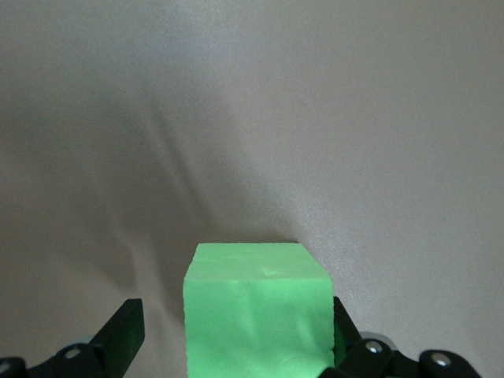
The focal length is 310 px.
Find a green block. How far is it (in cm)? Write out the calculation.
Position in the image: (257, 299)
Opposite edges: (184, 310), (332, 310)
Apparent size = 332 − 184 = 148 px
Actual size ≈ 5.8 cm
Depth = focal length × actual size ÷ apparent size = 310 × 5.8 ÷ 148 = 12.1 cm
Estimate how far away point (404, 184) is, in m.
0.18
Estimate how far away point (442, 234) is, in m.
0.19
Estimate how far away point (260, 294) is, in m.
0.12
